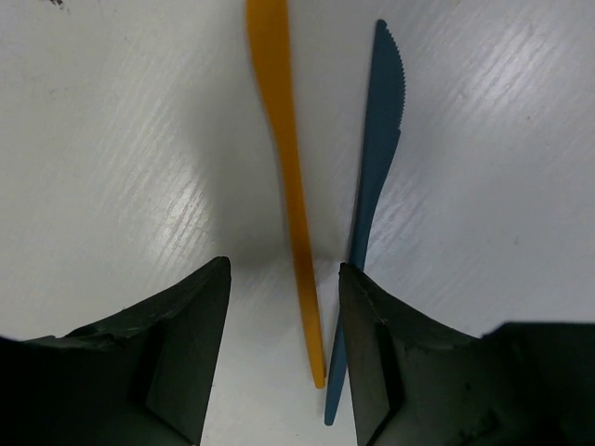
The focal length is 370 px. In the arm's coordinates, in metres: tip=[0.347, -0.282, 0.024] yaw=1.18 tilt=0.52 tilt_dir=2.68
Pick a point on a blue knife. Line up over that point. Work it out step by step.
Blue knife: at (387, 74)
Spot straight below the gripper: (282, 258)
Offset right in the picture ≈ 0.037 m
Offset up in the picture ≈ 0.073 m
Picture right, in the arm's axes = (cos(yaw), sin(yaw)) = (cos(1.18), sin(1.18)) = (0.381, 0.925)
Picture up, in the arm's axes = (-sin(yaw), cos(yaw)) = (-0.925, 0.381)
Move = offset right · picture right + offset up · picture up = 0.037 · (0.381, 0.925) + 0.073 · (-0.925, 0.381) = (-0.053, 0.062) m
Target = tip + move = (0.347, -0.282) + (-0.053, 0.062) = (0.294, -0.220) m
Distance to move = √((-0.053)² + 0.062²) = 0.082 m
Lined up before moving (within 0.02 m)? 0.082 ≥ 0.02, so no
